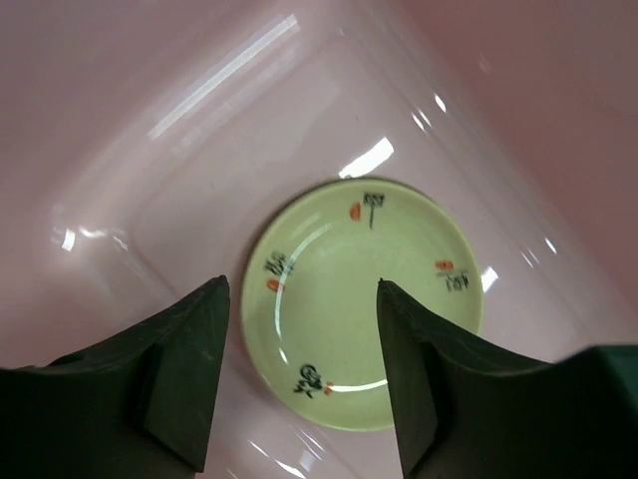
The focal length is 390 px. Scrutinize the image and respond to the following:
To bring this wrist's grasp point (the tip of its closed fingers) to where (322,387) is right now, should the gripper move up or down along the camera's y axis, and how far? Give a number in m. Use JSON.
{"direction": "down", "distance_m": 0.072}

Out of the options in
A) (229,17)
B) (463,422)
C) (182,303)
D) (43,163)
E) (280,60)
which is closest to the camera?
(463,422)

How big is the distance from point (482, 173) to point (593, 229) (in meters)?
0.081

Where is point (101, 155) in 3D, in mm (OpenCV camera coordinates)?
(-124, -47, 217)

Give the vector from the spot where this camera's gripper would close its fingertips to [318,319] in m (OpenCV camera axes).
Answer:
(0.004, 0.030, 0.090)

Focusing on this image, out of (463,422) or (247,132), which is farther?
(247,132)

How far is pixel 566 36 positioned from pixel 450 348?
19.3 cm

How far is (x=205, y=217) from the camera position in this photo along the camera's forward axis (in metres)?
0.240

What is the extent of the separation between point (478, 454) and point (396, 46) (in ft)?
0.847

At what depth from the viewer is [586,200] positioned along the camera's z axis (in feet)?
0.819

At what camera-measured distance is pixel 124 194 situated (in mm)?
230

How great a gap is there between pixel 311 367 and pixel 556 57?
220 mm

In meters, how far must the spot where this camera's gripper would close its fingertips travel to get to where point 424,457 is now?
0.075

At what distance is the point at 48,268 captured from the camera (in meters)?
0.216

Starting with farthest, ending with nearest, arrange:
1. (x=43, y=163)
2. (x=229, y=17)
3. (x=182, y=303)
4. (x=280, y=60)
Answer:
(x=280, y=60) > (x=229, y=17) > (x=43, y=163) > (x=182, y=303)

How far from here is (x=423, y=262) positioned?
25.3 cm

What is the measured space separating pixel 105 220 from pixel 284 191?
0.107 metres

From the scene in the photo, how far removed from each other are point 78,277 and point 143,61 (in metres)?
0.124

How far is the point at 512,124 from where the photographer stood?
0.826ft

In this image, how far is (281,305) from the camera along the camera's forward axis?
23.6cm

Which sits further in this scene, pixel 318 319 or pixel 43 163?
pixel 318 319

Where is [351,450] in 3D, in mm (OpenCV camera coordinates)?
(19, 140, 259)

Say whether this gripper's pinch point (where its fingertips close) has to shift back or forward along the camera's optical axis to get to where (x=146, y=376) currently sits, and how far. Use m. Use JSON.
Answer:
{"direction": "back", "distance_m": 0.073}

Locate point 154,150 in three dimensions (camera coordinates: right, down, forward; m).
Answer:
(-0.101, -0.053, 0.232)

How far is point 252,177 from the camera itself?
245mm

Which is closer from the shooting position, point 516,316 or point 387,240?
point 387,240

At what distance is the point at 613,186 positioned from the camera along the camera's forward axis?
0.229 metres
